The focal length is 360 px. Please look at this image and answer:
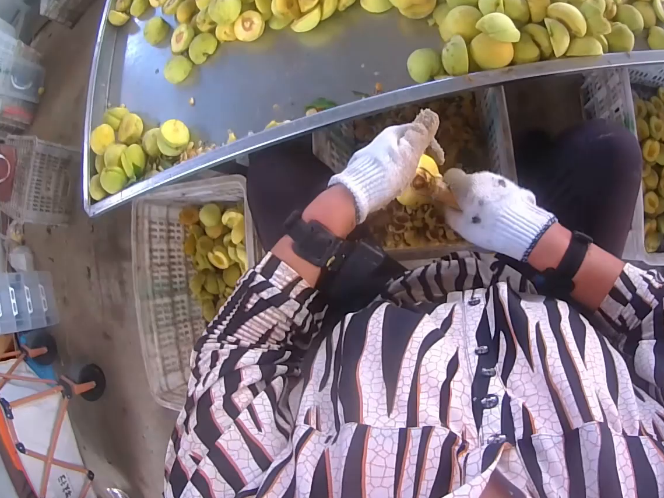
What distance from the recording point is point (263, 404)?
26.2 cm

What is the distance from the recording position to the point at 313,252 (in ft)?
1.146

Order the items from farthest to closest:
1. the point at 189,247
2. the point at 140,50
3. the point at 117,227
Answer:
the point at 117,227, the point at 189,247, the point at 140,50

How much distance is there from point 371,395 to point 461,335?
0.367 feet

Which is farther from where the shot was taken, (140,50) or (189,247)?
(189,247)

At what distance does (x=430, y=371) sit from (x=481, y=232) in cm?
17.2

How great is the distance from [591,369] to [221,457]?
274 millimetres

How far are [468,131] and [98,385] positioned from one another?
1.546m

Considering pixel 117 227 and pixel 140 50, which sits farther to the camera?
pixel 117 227

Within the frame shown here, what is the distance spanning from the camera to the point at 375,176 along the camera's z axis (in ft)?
1.102

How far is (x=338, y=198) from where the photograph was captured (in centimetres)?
34.3

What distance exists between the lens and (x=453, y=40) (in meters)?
0.405

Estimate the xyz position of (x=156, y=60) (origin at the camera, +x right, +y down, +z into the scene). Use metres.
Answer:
(-0.400, -0.390, 0.633)

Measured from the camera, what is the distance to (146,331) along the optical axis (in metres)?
0.805

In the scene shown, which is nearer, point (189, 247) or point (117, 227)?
point (189, 247)

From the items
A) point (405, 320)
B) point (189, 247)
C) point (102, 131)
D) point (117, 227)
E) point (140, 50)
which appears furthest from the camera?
point (117, 227)

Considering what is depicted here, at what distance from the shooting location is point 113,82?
67.7 centimetres

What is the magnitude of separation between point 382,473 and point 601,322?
0.905ft

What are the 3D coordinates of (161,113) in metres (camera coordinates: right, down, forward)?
(-0.347, -0.255, 0.616)

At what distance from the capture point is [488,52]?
0.390m

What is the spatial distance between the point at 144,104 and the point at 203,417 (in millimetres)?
644

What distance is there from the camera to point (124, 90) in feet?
2.158

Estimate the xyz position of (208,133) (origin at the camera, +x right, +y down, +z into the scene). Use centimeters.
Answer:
(-22.3, -19.6, 58.2)
